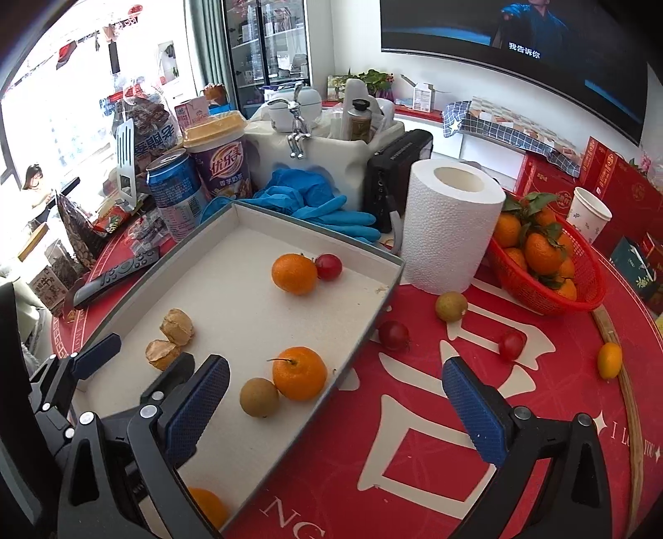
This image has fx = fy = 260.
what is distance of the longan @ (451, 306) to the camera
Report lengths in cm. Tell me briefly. 18.5 centimeters.
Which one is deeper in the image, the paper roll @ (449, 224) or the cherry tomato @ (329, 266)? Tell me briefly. I think the cherry tomato.
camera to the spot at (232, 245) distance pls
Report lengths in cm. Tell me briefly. 27.1 centimeters or so.
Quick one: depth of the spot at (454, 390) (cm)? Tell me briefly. That's 9.1 centimeters.
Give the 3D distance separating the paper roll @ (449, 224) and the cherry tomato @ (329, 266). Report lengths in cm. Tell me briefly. That's roughly 10.5 centimeters.
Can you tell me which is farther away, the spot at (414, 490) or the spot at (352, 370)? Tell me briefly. The spot at (352, 370) is further.
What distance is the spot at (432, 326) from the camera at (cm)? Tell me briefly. About 19.9 centimeters from the camera.
